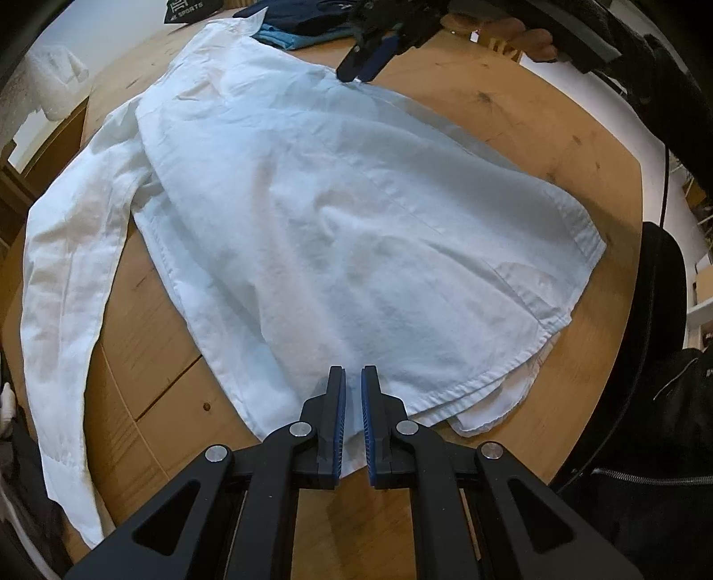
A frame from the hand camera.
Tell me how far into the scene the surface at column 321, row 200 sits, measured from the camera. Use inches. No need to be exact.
5
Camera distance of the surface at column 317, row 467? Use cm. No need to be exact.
6
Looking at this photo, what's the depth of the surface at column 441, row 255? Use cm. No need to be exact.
13
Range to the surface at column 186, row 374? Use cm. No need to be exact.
13
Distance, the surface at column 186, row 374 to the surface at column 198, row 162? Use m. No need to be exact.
0.14
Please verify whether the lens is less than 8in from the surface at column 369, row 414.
yes
